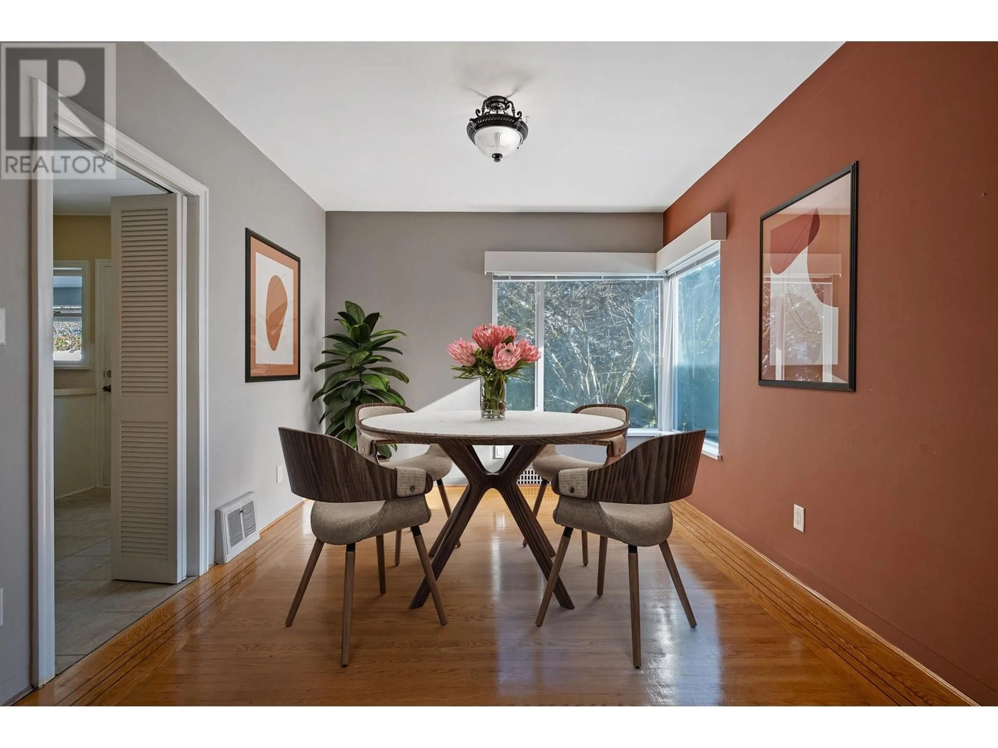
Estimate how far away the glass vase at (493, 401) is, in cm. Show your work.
Endpoints: (493, 377), (493, 419)
Real span: about 20.7 cm
Span in the image = 419 - 377 = 42 px
Focal length: about 500 px
Depth = focal length * real span / span in the image = 500 * 20.7 / 42 = 246.4 cm
